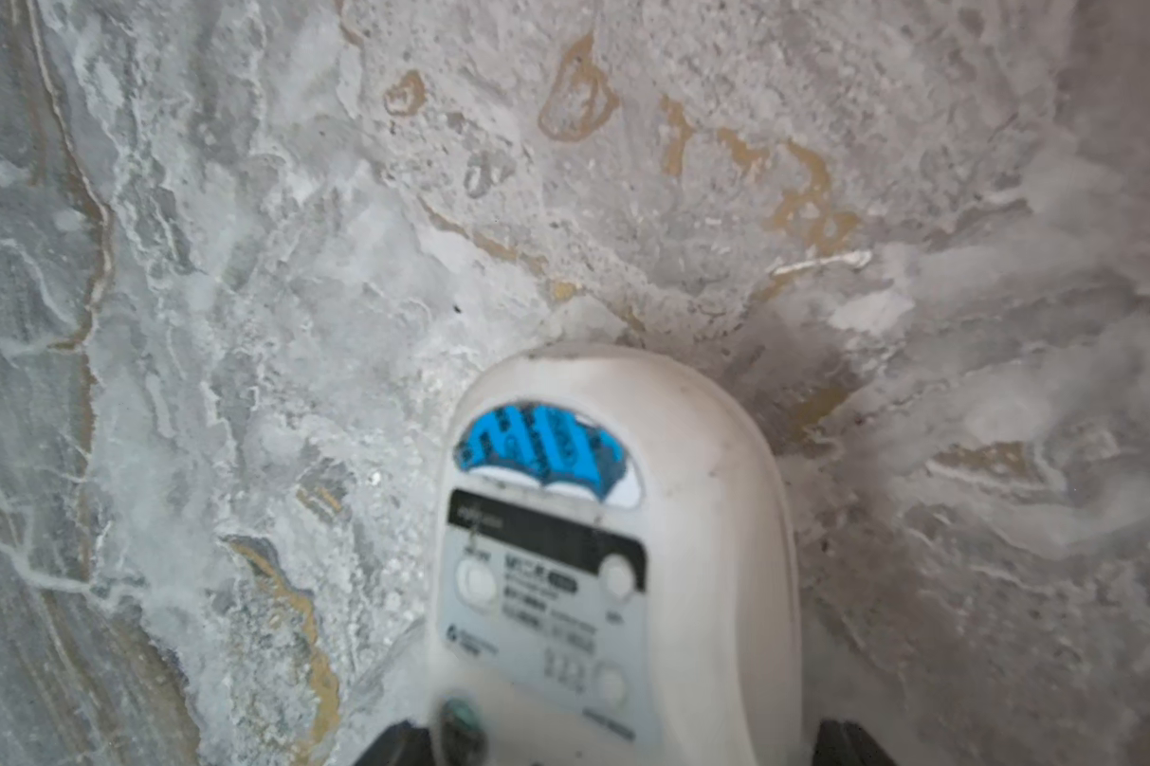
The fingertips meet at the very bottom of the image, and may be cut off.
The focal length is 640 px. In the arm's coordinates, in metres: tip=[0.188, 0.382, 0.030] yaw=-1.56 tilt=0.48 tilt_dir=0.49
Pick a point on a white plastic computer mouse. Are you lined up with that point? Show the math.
White plastic computer mouse: pixel (621, 602)
Going straight down, the gripper lands at: (633, 756)
Offset right in the image ≈ 0.003 m
Offset up in the image ≈ 0.029 m
Image right, in the arm's axes = (cos(yaw), sin(yaw)) = (cos(-1.56), sin(-1.56)) = (0.011, -1.000)
Image up, in the arm's axes = (-sin(yaw), cos(yaw)) = (1.000, 0.011)
Move = offset right × image right + offset up × image up = 0.003 × (0.011, -1.000) + 0.029 × (1.000, 0.011) = (0.029, -0.003) m
Target = tip + move = (0.188, 0.382) + (0.029, -0.003) = (0.217, 0.379) m
Length of the move = √(0.029² + (-0.003)²) = 0.029 m
Lined up (within 0.02 m)? 0.029 ≥ 0.02, so no
